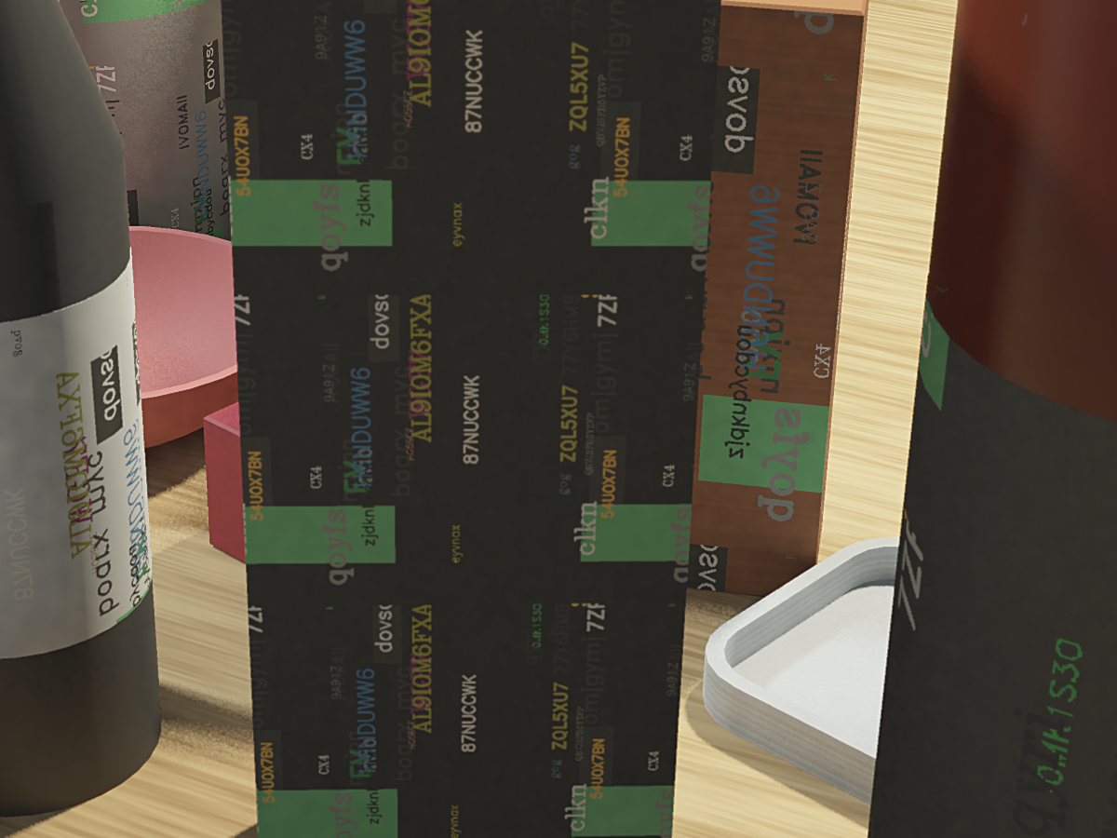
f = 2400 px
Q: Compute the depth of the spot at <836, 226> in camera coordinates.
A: 538 mm
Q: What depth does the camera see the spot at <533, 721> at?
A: 410 mm
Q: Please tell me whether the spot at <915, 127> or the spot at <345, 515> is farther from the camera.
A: the spot at <915, 127>
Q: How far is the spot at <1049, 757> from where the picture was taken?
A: 372 mm
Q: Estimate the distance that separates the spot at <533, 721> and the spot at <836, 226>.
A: 172 mm
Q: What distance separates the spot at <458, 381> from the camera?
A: 378 mm
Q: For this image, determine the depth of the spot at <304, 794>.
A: 415 mm
